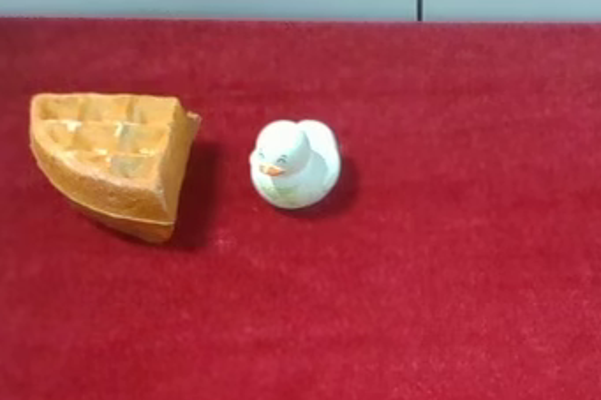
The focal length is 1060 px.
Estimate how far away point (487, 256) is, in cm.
52.4
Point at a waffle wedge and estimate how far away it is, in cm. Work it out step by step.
Location: (111, 150)
Opposite edges: (30, 138), (182, 174)
Size in the image = sqrt((182 - 30)^2 + (174 - 138)^2) = 156 px
Actual size: about 7.6 cm
Depth = focal length * actual size / size in the image = 1060 * 7.6 / 156 = 51.6 cm
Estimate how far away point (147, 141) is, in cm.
52.6
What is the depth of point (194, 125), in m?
0.562
